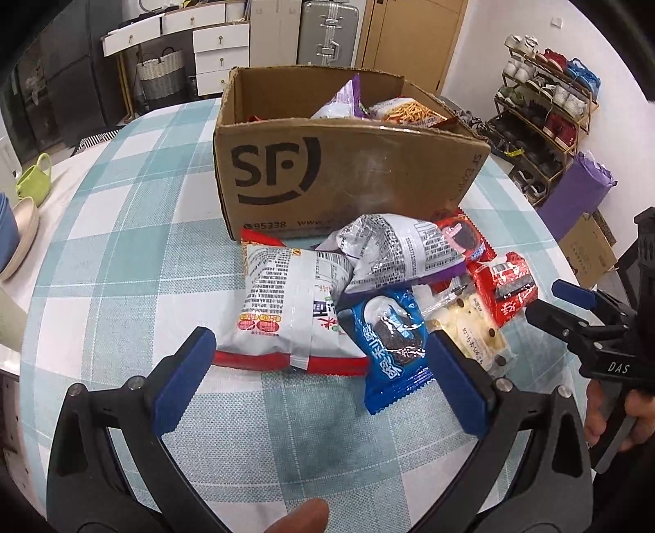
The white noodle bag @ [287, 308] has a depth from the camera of 14.8 cm.
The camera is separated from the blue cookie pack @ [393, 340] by 17.0 cm.
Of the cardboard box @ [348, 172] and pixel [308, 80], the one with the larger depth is pixel [308, 80].
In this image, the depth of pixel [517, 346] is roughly 21.1 cm.
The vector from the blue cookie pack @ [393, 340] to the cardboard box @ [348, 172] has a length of 13.2 cm.
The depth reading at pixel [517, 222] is 33.1 cm.
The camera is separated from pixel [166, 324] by 18.4 cm.
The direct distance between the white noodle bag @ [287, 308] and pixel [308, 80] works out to 28.6 cm.
